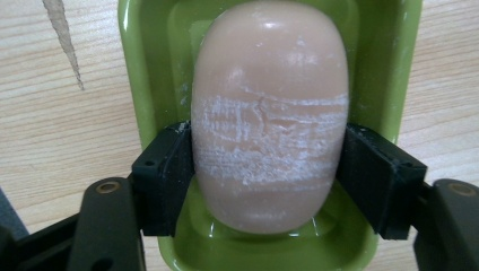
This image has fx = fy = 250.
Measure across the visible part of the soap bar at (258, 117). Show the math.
Physical span ≈ 4.9 cm
Opposite edges: (192, 117), (346, 117)
Apparent span = 346 − 192 = 154 px
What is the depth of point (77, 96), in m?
0.122
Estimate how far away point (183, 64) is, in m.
0.103
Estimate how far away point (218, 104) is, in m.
0.073
